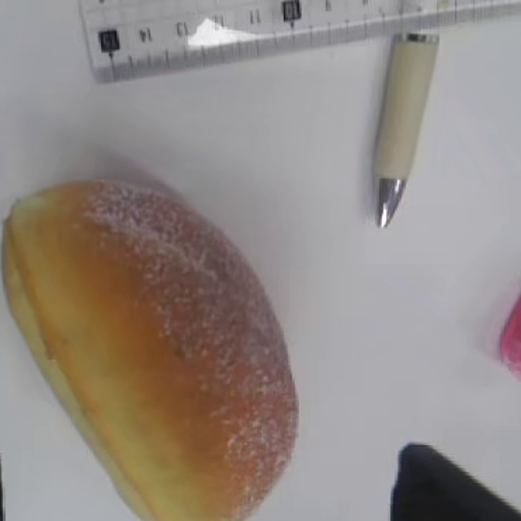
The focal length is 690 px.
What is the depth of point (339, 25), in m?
0.191
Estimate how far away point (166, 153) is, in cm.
20.1
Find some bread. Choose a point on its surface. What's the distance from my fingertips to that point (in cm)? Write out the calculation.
Where the fingertips would meet: pixel (199, 495), depth ≈ 12.0 cm
Bread: pixel (146, 319), depth ≈ 15.9 cm
Forward = object depth − fingertip depth = 15.9 − 12.0 = 3.9 cm
Right of the fingertips ≈ -1.2 cm
Down from the fingertips ≈ -3.0 cm
Straight-line distance = √(forward² + right² + down²) = √(3.9² + (-1.2)² + (-3.0)²) = 5.1 cm
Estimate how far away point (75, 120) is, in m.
0.193
